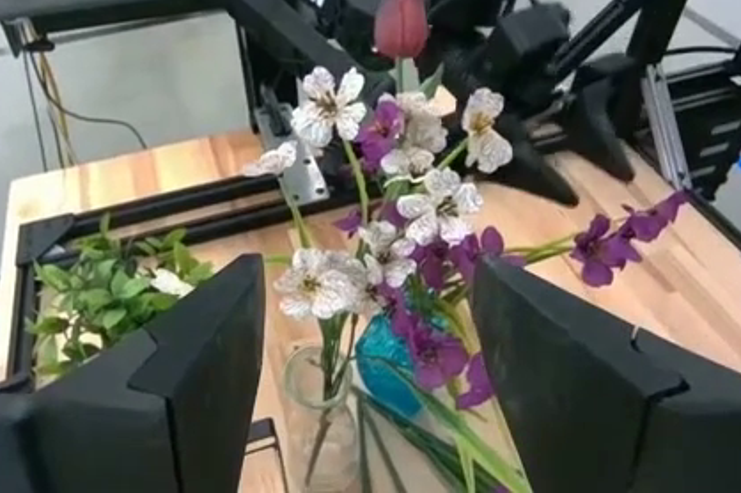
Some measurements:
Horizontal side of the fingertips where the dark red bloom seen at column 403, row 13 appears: right
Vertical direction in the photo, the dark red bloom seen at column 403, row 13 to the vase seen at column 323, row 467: down.
